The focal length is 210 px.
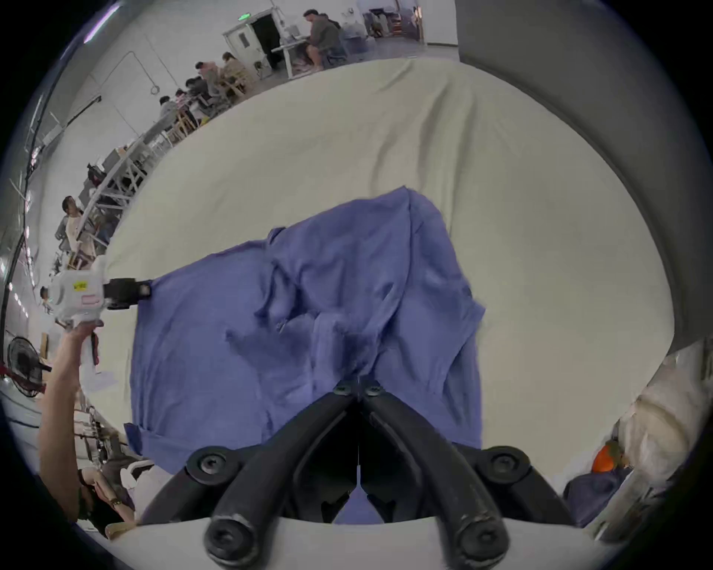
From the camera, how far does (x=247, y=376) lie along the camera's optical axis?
0.193 meters

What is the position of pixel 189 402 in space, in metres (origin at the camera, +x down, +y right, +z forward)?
(0.154, -0.219, 0.191)

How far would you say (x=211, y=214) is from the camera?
0.321 m

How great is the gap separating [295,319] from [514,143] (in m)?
0.456

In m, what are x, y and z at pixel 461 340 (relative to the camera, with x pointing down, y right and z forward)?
(0.047, 0.090, 0.164)

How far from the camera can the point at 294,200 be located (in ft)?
0.917

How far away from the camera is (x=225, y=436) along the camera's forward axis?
169 mm

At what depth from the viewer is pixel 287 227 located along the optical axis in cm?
26.0

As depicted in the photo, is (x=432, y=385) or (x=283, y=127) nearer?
(x=432, y=385)

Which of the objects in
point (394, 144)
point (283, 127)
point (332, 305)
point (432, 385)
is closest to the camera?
point (432, 385)

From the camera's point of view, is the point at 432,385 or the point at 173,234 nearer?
the point at 432,385

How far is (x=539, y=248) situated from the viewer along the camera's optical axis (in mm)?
183

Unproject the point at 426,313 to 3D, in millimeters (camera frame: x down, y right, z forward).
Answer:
(25, 63, 181)

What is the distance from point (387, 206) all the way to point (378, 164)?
9.4 cm

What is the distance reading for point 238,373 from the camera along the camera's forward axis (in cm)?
19.7

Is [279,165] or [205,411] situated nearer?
[205,411]

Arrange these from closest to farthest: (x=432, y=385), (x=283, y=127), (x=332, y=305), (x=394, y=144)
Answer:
1. (x=432, y=385)
2. (x=332, y=305)
3. (x=394, y=144)
4. (x=283, y=127)

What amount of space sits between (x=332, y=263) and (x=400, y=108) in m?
0.393

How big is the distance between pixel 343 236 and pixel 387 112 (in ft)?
1.086

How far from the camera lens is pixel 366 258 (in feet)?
0.705

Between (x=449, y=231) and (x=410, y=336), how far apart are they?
12.2cm

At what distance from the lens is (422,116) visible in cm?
31.2

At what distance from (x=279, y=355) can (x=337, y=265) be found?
0.109m
